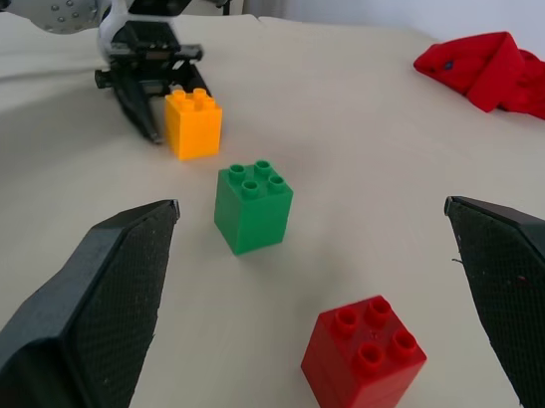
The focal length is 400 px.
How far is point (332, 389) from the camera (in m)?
0.150
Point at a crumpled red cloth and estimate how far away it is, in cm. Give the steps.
Position in the image: (496, 72)
Opposite edges: (478, 108), (516, 44)
Span in the image = √((516 - 478)² + (108 - 44)²) = 74 px
Real span ≈ 9.2 cm
Depth = focal length · real span / span in the image = 400 · 9.2 / 74 = 49.7 cm
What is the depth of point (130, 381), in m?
0.070
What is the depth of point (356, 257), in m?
0.239
